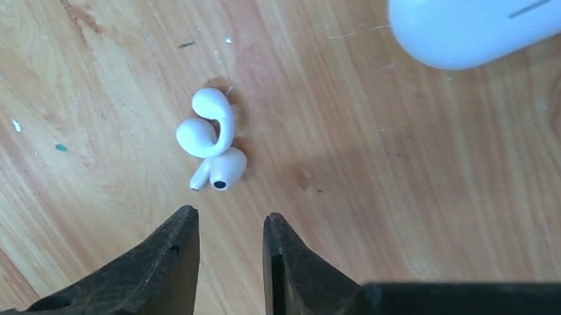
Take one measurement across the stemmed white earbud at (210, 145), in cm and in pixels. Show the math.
Real size ≈ 4.2 cm
Edges: (196, 93), (223, 189)
Size in pixels = √((223 - 196)² + (189 - 93)²) = 100 px
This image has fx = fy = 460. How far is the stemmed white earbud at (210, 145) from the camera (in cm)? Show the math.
Distance = focal length · real size / size in pixels = 460 · 4.2 / 100 = 19.3 cm
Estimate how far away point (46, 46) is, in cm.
19.6
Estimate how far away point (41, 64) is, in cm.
20.2
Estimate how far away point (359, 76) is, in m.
0.165
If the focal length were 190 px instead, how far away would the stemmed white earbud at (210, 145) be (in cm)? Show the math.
Distance = focal length · real size / size in pixels = 190 · 4.2 / 100 = 8.0 cm
